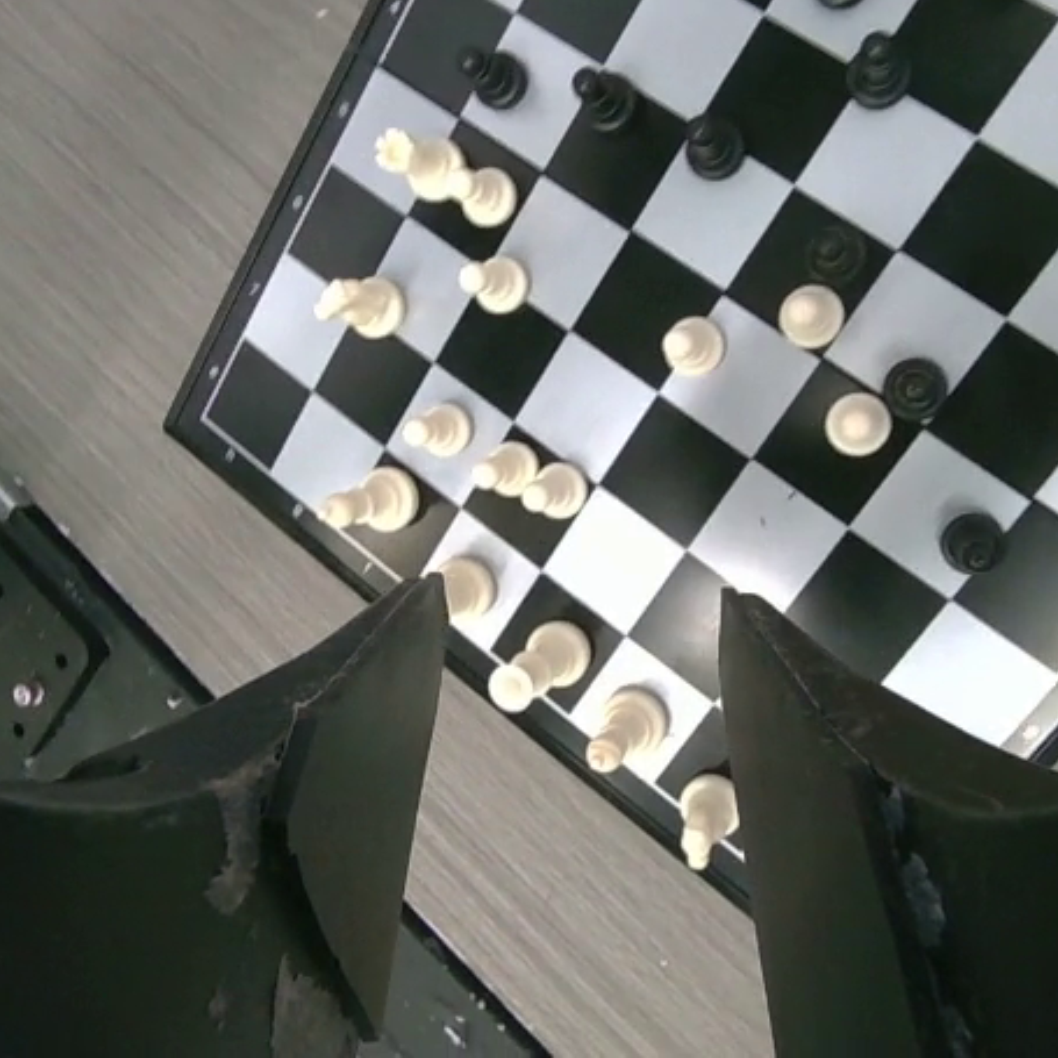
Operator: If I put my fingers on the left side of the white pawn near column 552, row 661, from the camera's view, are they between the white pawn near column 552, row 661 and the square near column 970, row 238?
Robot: no
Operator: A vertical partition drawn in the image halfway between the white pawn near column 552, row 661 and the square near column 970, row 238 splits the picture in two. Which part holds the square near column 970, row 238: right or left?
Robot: right
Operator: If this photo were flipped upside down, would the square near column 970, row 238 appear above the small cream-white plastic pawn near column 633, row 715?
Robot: no
